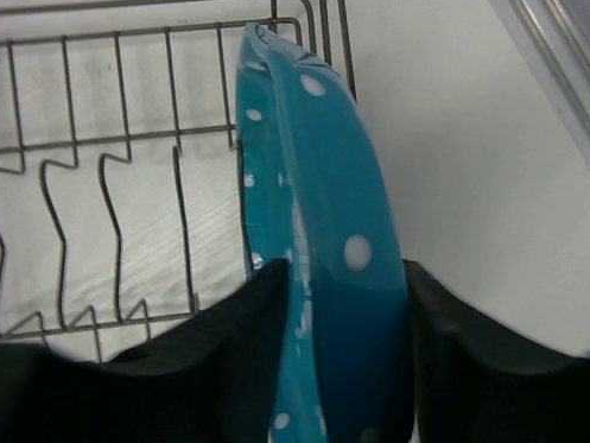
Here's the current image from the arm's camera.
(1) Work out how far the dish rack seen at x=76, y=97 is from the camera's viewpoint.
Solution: around 291 mm
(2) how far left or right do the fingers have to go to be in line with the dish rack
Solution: 168 mm to the left
